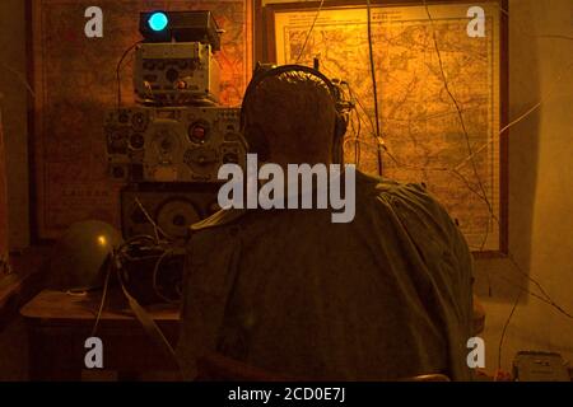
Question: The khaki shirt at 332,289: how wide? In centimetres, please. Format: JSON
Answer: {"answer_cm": 47.8}

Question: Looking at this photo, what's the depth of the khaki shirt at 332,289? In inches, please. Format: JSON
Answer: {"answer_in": 51.9}

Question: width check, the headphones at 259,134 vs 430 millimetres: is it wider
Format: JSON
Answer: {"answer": false}

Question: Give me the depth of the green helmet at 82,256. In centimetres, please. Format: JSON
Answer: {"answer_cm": 190.9}

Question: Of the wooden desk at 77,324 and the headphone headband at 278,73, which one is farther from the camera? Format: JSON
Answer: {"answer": "wooden desk"}

